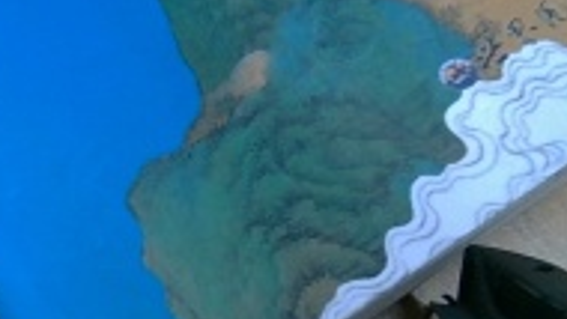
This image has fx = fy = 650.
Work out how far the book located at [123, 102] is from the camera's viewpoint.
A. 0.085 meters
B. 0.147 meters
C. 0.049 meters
A. 0.085 meters
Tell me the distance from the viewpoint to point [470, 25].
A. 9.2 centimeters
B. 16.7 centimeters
A. 9.2 centimeters
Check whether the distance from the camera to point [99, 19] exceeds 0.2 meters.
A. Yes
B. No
B. No
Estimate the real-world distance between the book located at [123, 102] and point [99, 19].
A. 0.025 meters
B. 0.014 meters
B. 0.014 meters
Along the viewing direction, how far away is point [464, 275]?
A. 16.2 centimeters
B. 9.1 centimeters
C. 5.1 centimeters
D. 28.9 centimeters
B. 9.1 centimeters
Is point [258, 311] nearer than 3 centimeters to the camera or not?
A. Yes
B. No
B. No
